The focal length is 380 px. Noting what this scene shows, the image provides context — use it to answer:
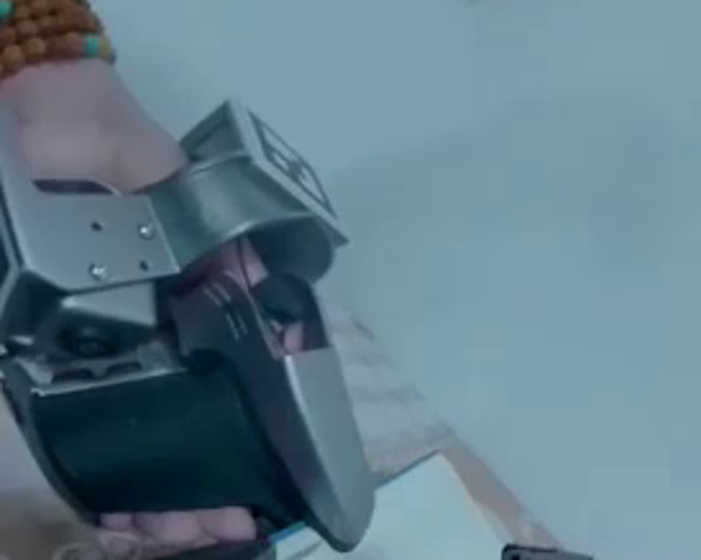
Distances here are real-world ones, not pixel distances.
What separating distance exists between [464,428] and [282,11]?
716 millimetres

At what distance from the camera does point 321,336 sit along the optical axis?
146 millimetres

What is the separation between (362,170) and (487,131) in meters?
0.248

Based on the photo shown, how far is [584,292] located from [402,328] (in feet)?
0.942

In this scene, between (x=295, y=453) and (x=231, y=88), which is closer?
(x=295, y=453)

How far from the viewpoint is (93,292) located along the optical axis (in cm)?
11.1

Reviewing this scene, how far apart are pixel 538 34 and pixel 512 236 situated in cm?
43.5

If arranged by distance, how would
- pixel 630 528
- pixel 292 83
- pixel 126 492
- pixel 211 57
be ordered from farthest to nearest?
pixel 292 83, pixel 211 57, pixel 630 528, pixel 126 492

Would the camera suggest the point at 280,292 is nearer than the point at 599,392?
Yes

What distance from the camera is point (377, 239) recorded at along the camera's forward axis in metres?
0.701

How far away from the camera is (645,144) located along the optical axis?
50.1 centimetres

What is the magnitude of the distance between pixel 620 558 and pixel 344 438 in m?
0.523

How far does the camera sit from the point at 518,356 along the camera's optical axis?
517 millimetres

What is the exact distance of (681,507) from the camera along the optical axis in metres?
0.338

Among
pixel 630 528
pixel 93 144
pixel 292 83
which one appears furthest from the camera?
pixel 292 83

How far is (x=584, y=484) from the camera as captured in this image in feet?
1.360

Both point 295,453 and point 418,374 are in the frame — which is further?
point 418,374

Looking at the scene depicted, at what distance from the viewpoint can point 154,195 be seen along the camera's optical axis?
13.7 cm

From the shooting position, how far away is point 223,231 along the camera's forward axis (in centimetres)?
13.2

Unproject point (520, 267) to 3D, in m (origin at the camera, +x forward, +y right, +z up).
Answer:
(0.554, 0.255, 0.025)

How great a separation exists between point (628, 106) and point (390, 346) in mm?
566

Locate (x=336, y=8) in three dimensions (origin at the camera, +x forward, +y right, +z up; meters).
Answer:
(0.632, -0.031, 0.477)

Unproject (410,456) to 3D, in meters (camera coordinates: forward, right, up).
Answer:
(0.362, 0.061, -0.180)
